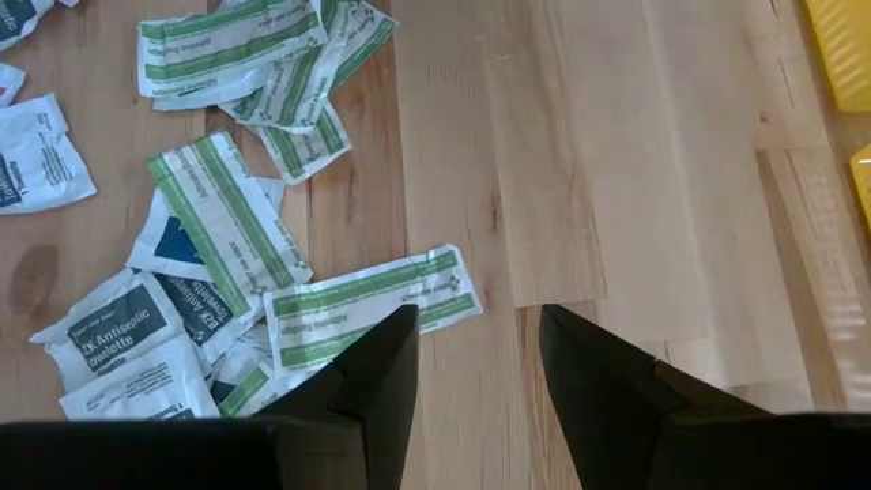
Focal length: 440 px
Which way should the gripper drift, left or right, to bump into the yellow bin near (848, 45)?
right

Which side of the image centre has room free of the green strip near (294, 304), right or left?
right

